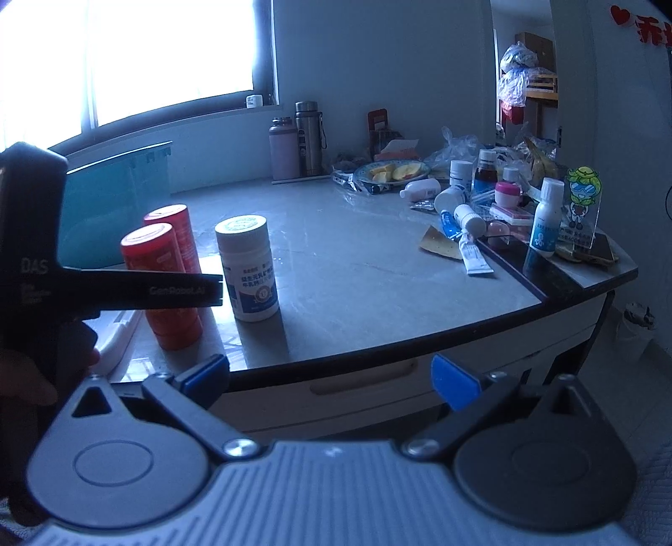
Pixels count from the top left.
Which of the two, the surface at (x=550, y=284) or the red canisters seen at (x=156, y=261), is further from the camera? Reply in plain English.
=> The surface at (x=550, y=284) lies farther out.
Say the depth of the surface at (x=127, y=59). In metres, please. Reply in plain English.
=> That's 0.74 metres.
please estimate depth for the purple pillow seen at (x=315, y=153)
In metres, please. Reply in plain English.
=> There isn't a purple pillow in this view.
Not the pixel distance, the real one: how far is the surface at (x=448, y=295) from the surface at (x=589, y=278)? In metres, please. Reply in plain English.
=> ~0.24 metres
